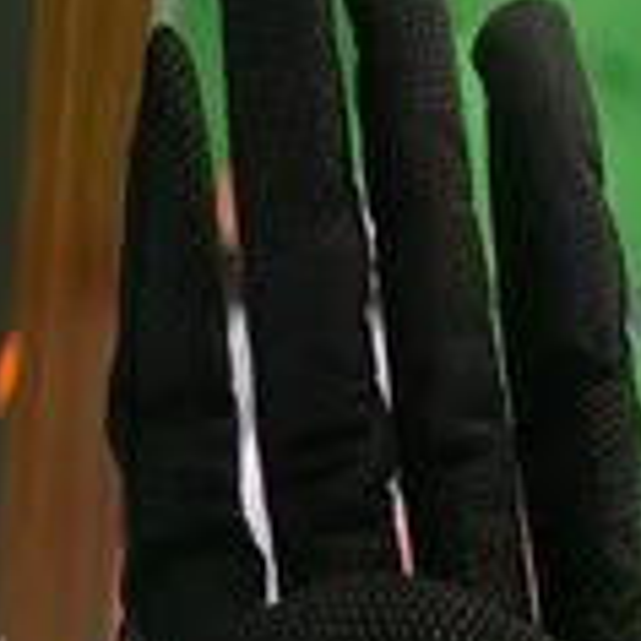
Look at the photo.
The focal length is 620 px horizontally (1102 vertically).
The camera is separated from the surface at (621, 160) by 1.174 m.
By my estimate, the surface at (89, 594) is 0.441 m from the camera.
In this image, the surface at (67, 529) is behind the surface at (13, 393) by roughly 0.056 m.
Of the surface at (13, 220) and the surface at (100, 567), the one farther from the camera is the surface at (100, 567).
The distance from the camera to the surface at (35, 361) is 0.376 m.
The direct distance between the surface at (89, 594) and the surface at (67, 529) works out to 0.041 m.
